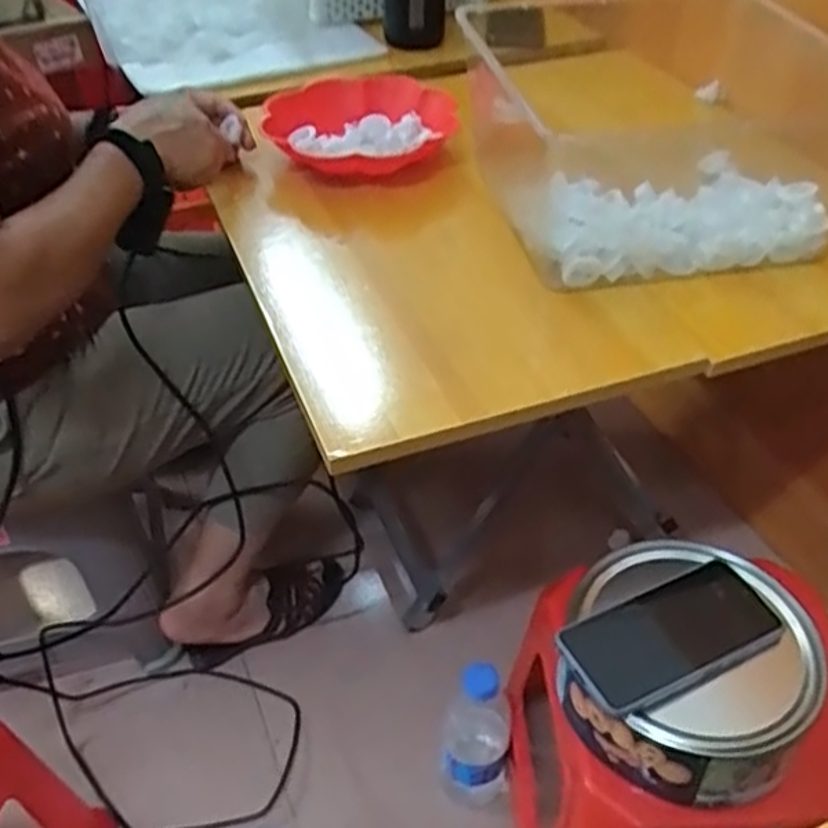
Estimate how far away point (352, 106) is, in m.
0.919
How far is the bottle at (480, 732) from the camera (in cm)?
84.5
